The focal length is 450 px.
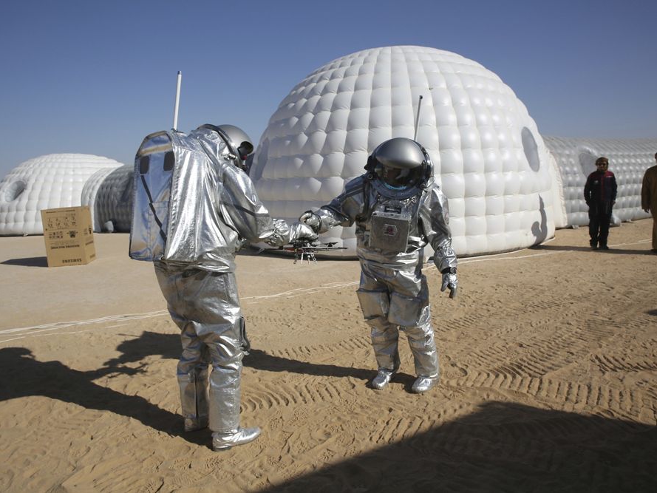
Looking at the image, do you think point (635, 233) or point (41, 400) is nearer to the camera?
point (41, 400)

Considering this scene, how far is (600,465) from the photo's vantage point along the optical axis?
2541mm

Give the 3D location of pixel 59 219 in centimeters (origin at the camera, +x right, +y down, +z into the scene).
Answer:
(-592, -59, 981)

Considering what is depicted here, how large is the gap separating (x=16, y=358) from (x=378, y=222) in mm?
3912

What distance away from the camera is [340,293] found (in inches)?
264

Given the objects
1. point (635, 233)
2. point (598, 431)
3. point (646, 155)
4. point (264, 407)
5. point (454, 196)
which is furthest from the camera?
point (646, 155)

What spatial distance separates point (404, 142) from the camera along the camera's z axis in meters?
3.44

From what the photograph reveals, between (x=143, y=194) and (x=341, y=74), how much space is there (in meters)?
7.90

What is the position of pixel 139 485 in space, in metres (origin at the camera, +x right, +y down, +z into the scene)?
(-1.08, 1.36, 2.54)

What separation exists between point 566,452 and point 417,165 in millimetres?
2092

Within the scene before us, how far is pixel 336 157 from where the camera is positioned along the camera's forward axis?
8855 millimetres

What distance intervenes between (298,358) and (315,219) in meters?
1.64

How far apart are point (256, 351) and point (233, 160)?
7.56 feet

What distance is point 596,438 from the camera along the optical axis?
2.80m

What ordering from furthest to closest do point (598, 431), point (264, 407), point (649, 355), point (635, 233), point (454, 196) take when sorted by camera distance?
1. point (635, 233)
2. point (454, 196)
3. point (649, 355)
4. point (264, 407)
5. point (598, 431)

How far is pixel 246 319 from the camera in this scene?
219 inches

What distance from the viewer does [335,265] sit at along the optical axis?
8668mm

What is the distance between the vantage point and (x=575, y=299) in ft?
19.6

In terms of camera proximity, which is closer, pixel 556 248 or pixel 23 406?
pixel 23 406

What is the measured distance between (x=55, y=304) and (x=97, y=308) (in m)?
0.82

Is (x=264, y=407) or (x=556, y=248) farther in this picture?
(x=556, y=248)

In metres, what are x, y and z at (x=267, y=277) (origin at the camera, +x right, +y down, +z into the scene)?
(-1.07, 0.54, 7.89)

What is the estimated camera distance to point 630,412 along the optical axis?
10.2 ft
